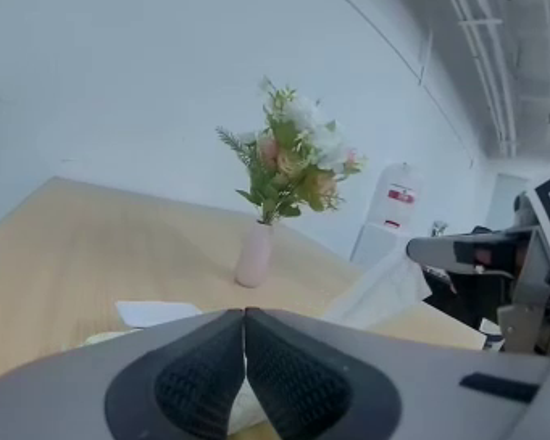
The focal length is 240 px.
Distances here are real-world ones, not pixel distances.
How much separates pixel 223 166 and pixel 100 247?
27.79 inches

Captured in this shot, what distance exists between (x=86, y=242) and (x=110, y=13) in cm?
83.1

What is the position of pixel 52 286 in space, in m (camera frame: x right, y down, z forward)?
(-0.286, 0.095, 0.239)

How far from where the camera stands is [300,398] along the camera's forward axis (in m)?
0.08

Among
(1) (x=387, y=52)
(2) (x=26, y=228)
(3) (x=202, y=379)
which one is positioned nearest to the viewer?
(3) (x=202, y=379)

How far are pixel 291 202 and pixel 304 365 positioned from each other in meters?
0.34

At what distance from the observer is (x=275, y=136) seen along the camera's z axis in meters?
0.35

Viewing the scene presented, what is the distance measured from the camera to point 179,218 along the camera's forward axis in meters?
0.73

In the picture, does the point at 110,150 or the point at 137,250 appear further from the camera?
the point at 110,150

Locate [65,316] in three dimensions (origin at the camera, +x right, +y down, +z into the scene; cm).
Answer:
(-23.2, 11.7, 21.0)

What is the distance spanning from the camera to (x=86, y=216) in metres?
0.47

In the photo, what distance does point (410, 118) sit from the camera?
6.011 feet

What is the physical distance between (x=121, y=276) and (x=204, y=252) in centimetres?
22.6

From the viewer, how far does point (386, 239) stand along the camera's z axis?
1.68 meters

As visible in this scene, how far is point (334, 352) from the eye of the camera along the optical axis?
77mm

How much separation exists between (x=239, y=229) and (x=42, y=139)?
2.534 feet

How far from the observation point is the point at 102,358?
0.06 m

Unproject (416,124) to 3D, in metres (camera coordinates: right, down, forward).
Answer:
(1.269, -0.807, 1.922)

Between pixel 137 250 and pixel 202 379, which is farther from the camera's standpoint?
pixel 137 250

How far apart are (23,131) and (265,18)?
1.10 m

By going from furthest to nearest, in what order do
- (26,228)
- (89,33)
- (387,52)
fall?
(387,52) → (89,33) → (26,228)

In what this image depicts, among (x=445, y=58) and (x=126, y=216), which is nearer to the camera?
(x=126, y=216)

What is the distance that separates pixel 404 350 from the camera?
0.07 m
